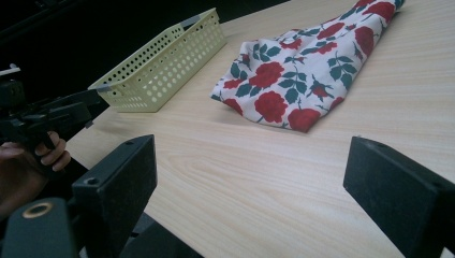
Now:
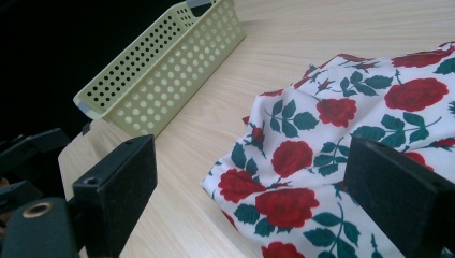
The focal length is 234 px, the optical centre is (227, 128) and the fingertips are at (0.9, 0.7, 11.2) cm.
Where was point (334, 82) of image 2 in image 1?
[288, 37]
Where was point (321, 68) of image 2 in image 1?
[280, 36]
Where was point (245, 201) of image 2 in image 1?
[242, 83]
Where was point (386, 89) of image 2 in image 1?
[317, 34]
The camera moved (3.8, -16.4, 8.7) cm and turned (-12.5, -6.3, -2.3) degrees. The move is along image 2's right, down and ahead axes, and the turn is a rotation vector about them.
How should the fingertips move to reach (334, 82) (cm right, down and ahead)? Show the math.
In image 1: (288, 37)
Lens distortion: small
Corrected for the turn = (288, 37) rotated by (12.5, 6.3, 2.3) degrees = (331, -30)
Parallax in y = -30 - 82 = -112 px
Pixels from centre = -30 - 128 = -158 px
Depth = (focal length × move down - pixels from centre × move ahead) / parallax = (234 × (-16.4) - (-158) × 8.7) / (-112) = (-3837.6 - (-1374.6)) / (-112) = -2463 / (-112) = 22.0 cm
Right of the camera = (x - centre x) × depth / focal length = (334 - 227) × 22.0 / 234 = 10.1 cm
Down from the camera = (y - centre y) × depth / focal length = (82 - 128) × 22.0 / 234 = -4.3 cm
From the fingertips = (right, down, depth) - fingertips = (10.1, -4.3, 22.0) - (0.9, 0.7, 11.2) = (9.2, -5.0, 10.8) cm
Between the fingers? no
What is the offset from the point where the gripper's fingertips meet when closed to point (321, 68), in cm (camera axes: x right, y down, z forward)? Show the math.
In image 1: (280, 36)
Lens distortion: small
Corrected for the turn = (280, 36) rotated by (12.5, 6.3, 2.3) degrees = (322, -31)
Parallax in y = -31 - 68 = -99 px
Pixels from centre = -31 - 128 = -159 px
Depth = (focal length × move down - pixels from centre × move ahead) / parallax = (234 × (-16.4) - (-159) × 8.7) / (-99) = (-3837.6 - (-1383.3)) / (-99) = -2454.3 / (-99) = 24.8 cm
Right of the camera = (x - centre x) × depth / focal length = (321 - 227) × 24.8 / 234 = 10.0 cm
Down from the camera = (y - centre y) × depth / focal length = (68 - 128) × 24.8 / 234 = -6.4 cm
From the fingertips = (right, down, depth) - fingertips = (10.0, -6.4, 24.8) - (0.9, 0.7, 11.2) = (9.1, -7.1, 13.6) cm
Between the fingers? no
